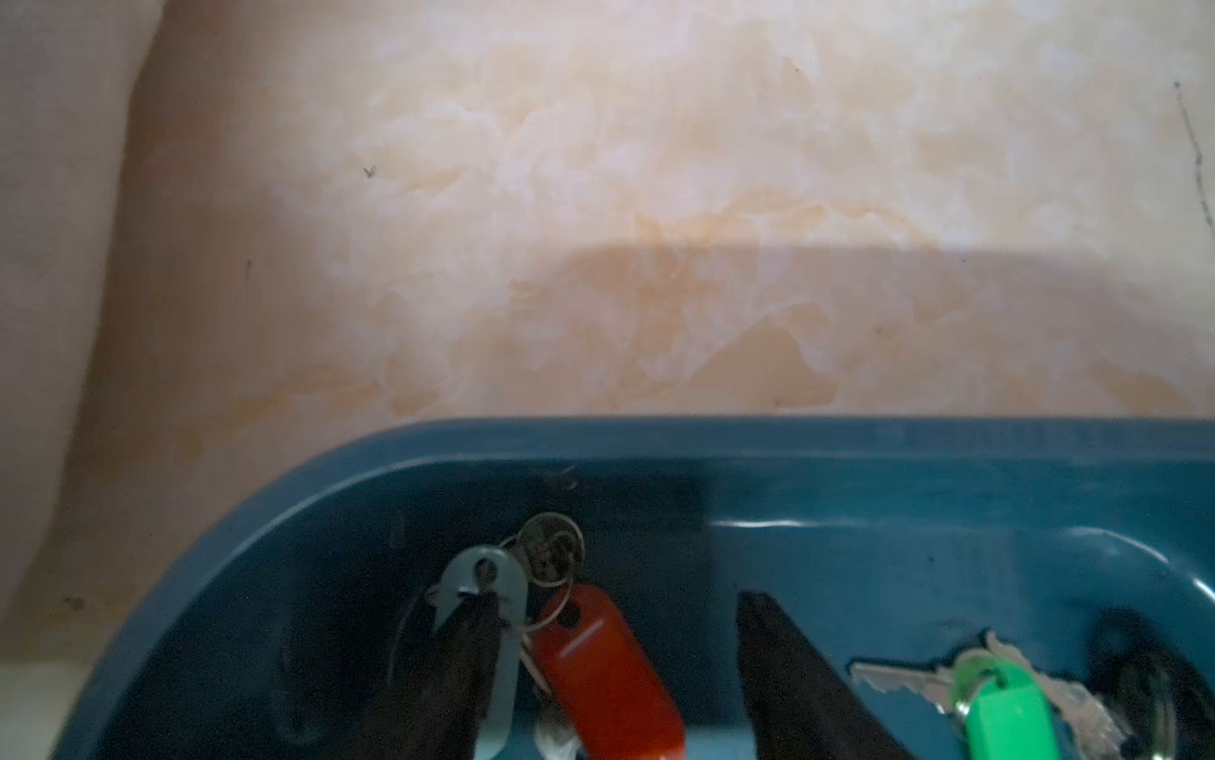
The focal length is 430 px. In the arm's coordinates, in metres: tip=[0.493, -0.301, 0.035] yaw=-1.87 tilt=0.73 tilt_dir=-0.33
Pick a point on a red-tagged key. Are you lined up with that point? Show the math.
Red-tagged key: pixel (604, 671)
Spot straight below the gripper: (613, 602)
Gap right in the picture ~ -0.002 m
Gap up in the picture ~ -0.014 m
Picture right, in the arm's axes = (cos(yaw), sin(yaw)) = (cos(-1.87), sin(-1.87)) = (-0.295, -0.956)
Picture up, in the arm's axes = (-sin(yaw), cos(yaw)) = (0.956, -0.295)
Move = gap right * picture right + gap up * picture up = -0.002 * (-0.295, -0.956) + (-0.014) * (0.956, -0.295) = (-0.013, 0.006) m
Target = tip + move = (0.493, -0.301) + (-0.013, 0.006) = (0.480, -0.295) m
Distance to move = sqrt((-0.013)**2 + 0.006**2) = 0.014 m
Lined up (within 0.02 m)? 0.014 < 0.02, so yes
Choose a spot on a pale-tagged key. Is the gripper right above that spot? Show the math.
Pale-tagged key: pixel (490, 579)
Spot straight below the gripper: (613, 602)
Gap right in the picture ~ -0.031 m
Gap up in the picture ~ 0.005 m
Picture right, in the arm's axes = (cos(yaw), sin(yaw)) = (cos(-1.87), sin(-1.87)) = (-0.295, -0.956)
Picture up, in the arm's axes = (-sin(yaw), cos(yaw)) = (0.956, -0.295)
Move = gap right * picture right + gap up * picture up = -0.031 * (-0.295, -0.956) + 0.005 * (0.956, -0.295) = (0.014, 0.028) m
Target = tip + move = (0.493, -0.301) + (0.014, 0.028) = (0.507, -0.273) m
Distance to move = sqrt(0.014**2 + 0.028**2) = 0.031 m
Lined up (within 0.02 m)? 0.031 >= 0.02, so no
